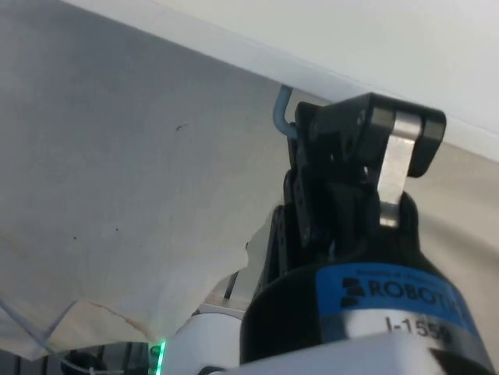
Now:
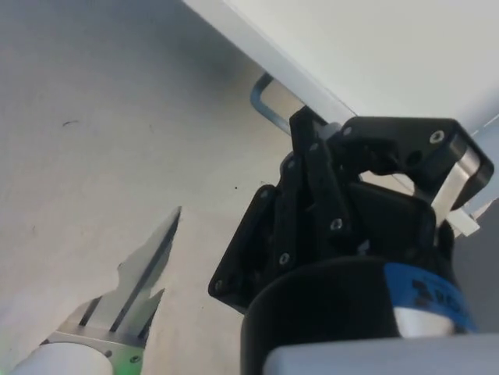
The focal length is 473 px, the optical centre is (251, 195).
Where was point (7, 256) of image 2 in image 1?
[156, 243]
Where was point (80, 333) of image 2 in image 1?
[226, 305]
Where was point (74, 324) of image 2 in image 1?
[220, 297]
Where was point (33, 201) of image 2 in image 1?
[166, 196]
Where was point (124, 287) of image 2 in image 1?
[254, 264]
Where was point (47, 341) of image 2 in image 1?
[198, 311]
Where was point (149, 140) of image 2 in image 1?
[248, 130]
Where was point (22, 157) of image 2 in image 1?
[150, 161]
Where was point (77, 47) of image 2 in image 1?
[172, 61]
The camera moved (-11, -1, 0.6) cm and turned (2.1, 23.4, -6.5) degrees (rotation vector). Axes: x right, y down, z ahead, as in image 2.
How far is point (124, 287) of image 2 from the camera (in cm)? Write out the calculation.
Same point in image 1: (254, 264)
Lens distortion: small
Without the rotation = (254, 264) rotated by (-2.1, -23.4, 6.5) degrees = (39, 277)
Shift in x = 39 − 124 = -85 px
Pixels from centre = 39 − 251 = -212 px
Depth = (focal length × move right − pixels from centre × move ahead) / shift = (473 × (-11) − (-212) × 0.6) / (-85) = (-5203 − (-127.2)) / (-85) = -5075.8 / (-85) = 59.7 cm
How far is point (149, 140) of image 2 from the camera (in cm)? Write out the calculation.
Same point in image 1: (248, 130)
Lens distortion: small
Without the rotation = (248, 130) rotated by (-2.1, -23.4, 6.5) degrees = (51, 131)
Shift in x = 51 − 149 = -98 px
Pixels from centre = 51 − 251 = -200 px
Depth = (focal length × move right − pixels from centre × move ahead) / shift = (473 × (-11) − (-200) × 0.6) / (-98) = (-5203 − (-120)) / (-98) = -5083 / (-98) = 51.9 cm
